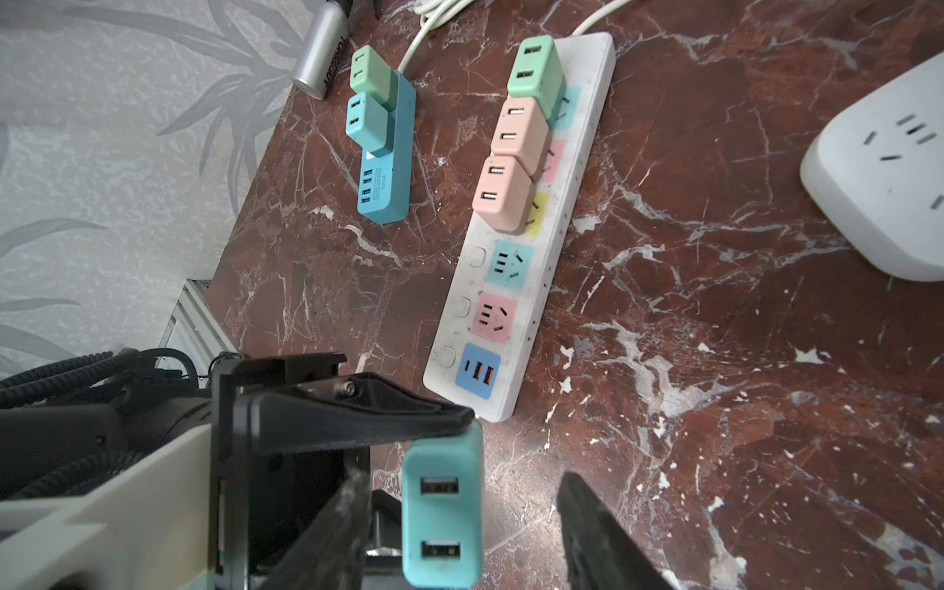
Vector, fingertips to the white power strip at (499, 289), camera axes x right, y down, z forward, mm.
(34, -56, 178)
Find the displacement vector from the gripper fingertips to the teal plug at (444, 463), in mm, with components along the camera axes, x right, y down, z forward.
(-4, 0, 13)
